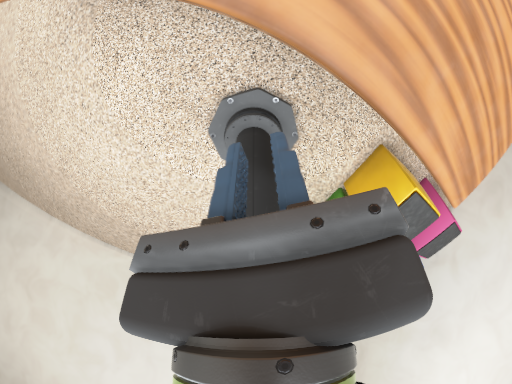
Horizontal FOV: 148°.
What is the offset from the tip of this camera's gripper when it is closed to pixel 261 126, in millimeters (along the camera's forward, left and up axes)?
(719, -23, 265)

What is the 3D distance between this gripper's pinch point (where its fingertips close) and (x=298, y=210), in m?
0.093

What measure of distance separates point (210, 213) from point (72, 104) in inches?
57.98

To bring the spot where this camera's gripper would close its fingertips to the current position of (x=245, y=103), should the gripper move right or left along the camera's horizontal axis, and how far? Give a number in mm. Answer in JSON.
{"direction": "left", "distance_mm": 52}

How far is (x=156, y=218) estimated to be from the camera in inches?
61.23

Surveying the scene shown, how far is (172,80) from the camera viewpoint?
81.5cm

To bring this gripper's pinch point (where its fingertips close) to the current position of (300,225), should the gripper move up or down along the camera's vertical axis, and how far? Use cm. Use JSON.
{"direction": "down", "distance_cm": 4.5}

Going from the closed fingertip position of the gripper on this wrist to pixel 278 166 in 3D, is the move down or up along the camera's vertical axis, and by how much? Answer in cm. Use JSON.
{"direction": "down", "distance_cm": 2.0}

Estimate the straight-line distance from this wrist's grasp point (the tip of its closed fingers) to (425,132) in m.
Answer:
0.241

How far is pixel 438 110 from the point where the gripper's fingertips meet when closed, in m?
0.255

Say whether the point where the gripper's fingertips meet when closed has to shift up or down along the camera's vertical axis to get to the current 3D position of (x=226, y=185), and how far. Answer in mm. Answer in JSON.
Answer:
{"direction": "down", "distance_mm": 30}

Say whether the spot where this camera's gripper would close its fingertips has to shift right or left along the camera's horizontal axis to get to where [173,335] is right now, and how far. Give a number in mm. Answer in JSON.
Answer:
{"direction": "left", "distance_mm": 28}

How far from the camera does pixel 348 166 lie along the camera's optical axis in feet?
3.920

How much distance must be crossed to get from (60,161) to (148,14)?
139.5 cm

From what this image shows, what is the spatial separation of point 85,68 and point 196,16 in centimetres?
71.4

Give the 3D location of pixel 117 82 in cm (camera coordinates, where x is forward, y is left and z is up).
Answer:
(77.3, 75.1, 59.4)

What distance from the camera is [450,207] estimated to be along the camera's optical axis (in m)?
1.542

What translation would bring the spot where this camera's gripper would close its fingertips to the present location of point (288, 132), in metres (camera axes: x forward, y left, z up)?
(0.840, -0.167, 0.276)

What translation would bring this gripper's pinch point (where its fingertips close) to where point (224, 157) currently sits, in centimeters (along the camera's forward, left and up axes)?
(94.5, 18.0, 16.1)

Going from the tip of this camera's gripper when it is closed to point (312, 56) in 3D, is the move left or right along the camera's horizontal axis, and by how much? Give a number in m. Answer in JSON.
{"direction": "right", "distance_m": 0.052}
